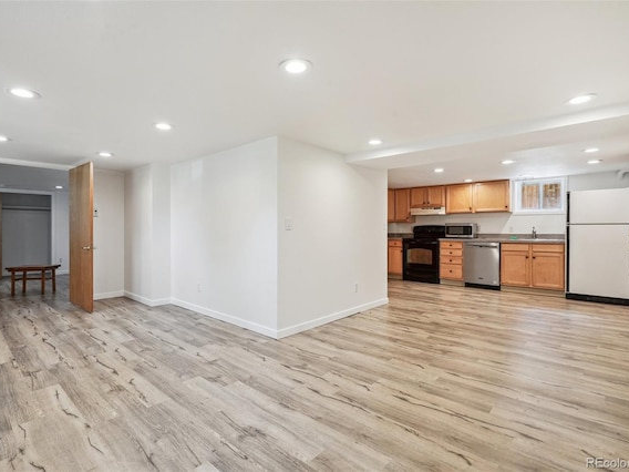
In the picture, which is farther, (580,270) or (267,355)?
(580,270)

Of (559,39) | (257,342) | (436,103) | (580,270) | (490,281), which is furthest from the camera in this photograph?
(490,281)

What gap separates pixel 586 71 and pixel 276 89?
1959 millimetres

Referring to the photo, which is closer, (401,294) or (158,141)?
(158,141)

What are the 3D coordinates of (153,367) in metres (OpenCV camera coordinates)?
(-1.36, 1.10, 2.71)

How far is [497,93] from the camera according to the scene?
2411 mm

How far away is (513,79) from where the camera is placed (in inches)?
85.9

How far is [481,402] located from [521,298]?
4096 millimetres

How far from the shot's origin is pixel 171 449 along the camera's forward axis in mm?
1712

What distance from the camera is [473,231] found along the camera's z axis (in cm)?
702

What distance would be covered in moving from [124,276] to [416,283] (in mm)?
5763

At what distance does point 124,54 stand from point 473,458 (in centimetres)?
284

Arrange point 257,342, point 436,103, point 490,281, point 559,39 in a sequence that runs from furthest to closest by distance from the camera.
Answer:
point 490,281 > point 257,342 > point 436,103 > point 559,39

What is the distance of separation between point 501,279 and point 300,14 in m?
6.21

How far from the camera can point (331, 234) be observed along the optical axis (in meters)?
4.13

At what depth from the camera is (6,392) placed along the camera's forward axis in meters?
2.25

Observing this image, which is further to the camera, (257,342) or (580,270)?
(580,270)

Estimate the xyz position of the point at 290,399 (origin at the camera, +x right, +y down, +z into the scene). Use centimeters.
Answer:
(-17, 112, 224)

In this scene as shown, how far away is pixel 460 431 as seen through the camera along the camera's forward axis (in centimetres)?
191

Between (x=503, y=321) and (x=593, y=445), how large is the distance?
2513 millimetres

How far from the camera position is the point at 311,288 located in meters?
3.86

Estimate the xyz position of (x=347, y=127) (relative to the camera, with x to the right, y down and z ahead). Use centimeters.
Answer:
(31, -104, 317)

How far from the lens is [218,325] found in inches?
154
